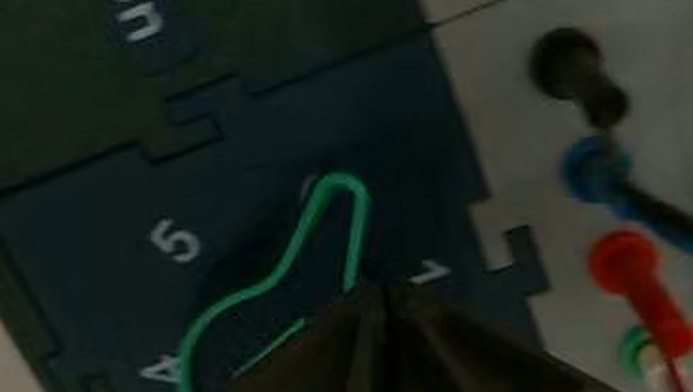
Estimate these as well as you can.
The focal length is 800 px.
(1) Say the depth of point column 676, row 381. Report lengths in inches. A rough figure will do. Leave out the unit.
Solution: 7
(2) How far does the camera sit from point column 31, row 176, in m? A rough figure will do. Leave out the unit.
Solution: 0.16
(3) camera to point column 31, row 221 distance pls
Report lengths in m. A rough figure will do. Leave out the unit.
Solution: 0.17
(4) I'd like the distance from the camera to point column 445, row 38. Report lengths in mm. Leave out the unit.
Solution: 152
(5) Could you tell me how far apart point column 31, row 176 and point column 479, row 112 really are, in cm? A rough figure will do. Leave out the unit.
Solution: 9
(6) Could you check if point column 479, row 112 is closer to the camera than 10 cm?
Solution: no
